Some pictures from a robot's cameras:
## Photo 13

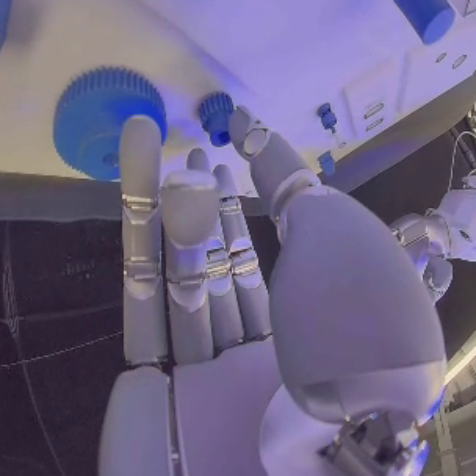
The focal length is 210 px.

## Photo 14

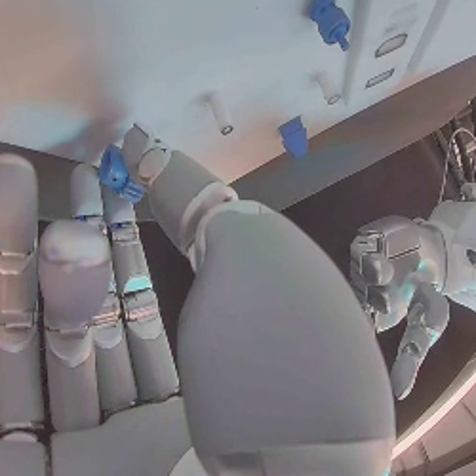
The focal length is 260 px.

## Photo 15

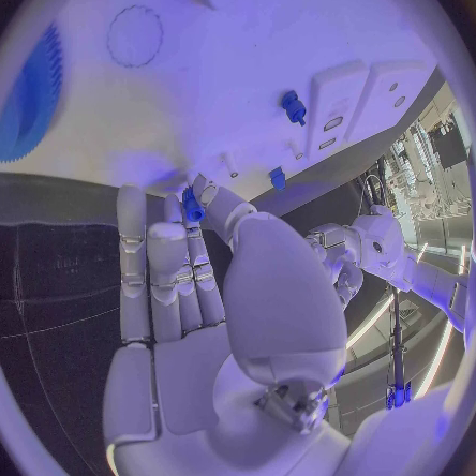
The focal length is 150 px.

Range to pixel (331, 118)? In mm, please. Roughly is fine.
108 millimetres
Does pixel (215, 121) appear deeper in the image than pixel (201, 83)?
Yep
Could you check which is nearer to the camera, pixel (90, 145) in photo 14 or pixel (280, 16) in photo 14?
Pixel (280, 16) in photo 14
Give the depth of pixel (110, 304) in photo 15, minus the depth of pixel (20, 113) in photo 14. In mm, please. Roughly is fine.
352 millimetres
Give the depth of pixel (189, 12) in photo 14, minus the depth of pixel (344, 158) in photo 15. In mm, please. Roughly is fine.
-160 millimetres
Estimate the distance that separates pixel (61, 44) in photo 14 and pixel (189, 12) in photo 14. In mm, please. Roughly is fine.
48 millimetres
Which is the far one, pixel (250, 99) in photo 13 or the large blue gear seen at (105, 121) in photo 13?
Pixel (250, 99) in photo 13
